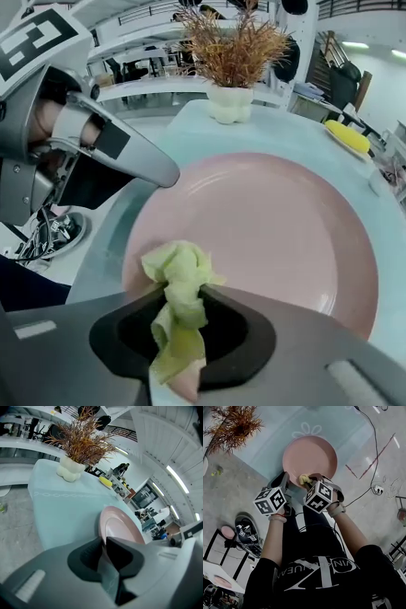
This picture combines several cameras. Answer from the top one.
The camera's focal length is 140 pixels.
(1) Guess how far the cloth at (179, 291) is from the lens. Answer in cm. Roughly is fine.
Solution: 8 cm
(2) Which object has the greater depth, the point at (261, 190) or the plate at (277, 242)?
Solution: The point at (261, 190)
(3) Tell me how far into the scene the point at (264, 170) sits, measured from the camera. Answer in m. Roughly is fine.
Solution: 0.18 m
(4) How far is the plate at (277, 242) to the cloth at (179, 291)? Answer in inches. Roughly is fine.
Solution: 4 in
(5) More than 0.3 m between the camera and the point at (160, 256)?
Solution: No
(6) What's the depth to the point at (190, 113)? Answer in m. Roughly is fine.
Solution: 0.34 m
